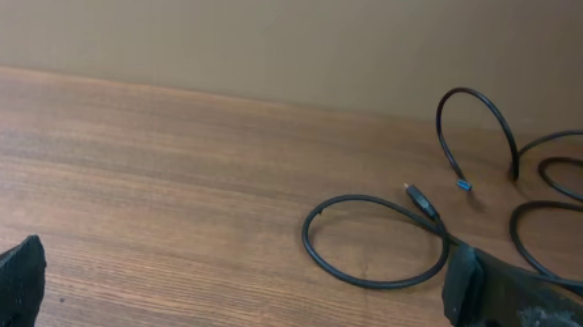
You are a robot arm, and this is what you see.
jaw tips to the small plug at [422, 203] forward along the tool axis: 272 mm
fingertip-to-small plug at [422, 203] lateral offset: right by 167 mm
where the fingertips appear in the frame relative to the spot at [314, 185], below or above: below
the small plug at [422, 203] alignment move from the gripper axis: right by 167 mm, then down by 185 mm
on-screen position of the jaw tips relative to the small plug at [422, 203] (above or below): below
